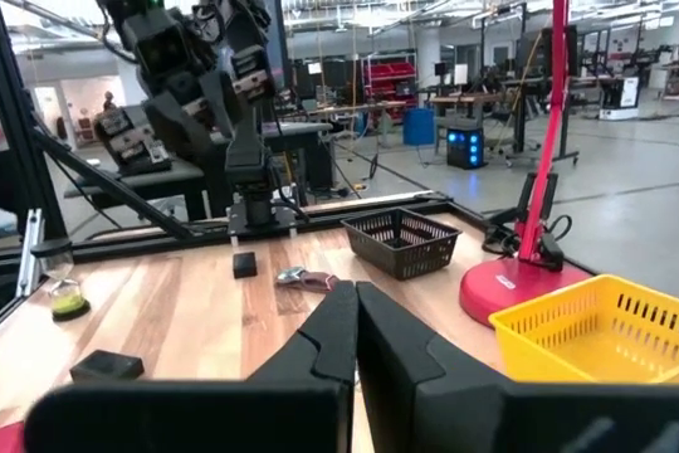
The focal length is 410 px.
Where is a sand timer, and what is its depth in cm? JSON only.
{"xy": [52, 251], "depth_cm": 50.2}
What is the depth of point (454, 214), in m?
0.779
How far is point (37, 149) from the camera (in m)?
0.669
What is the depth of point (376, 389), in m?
0.080
